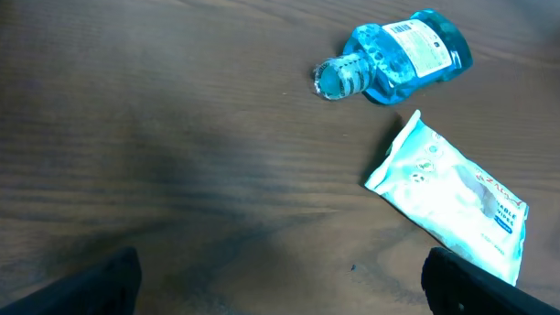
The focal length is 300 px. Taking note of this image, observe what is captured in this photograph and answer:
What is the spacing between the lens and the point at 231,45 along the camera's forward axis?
240 millimetres

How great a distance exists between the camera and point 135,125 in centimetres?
18.5

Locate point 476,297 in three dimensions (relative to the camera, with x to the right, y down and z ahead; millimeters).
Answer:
(47, 33, 70)

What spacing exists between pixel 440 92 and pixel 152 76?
27.6 cm

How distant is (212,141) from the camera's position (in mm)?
198

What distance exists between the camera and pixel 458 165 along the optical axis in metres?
0.217

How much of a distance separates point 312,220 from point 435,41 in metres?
0.203

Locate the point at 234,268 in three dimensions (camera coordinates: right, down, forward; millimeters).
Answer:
(-26, 63, 168)

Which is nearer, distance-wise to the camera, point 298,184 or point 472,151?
point 298,184

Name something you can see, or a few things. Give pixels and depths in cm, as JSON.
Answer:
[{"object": "bottle", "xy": [397, 57], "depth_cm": 24.5}]

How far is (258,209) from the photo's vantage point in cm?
18.8

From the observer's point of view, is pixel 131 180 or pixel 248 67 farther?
pixel 248 67

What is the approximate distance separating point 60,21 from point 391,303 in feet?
0.947

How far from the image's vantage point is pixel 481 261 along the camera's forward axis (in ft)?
0.666

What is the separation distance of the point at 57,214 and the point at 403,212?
8.52 inches

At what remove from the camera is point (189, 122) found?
19.8cm

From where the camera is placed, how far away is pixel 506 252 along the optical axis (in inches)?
8.03

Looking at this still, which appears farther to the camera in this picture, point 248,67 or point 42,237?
point 248,67
